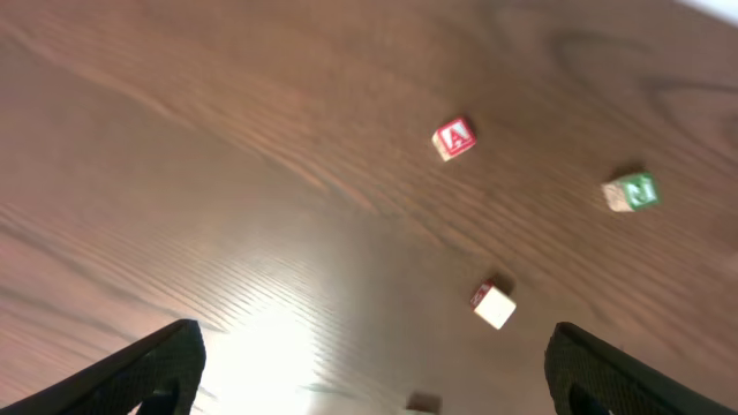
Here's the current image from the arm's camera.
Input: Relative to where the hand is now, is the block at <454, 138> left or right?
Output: Right.
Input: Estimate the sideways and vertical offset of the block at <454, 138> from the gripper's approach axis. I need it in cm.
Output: 8.2 cm right, 2.9 cm down.
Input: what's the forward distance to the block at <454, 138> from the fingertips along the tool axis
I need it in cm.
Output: 29.0 cm.
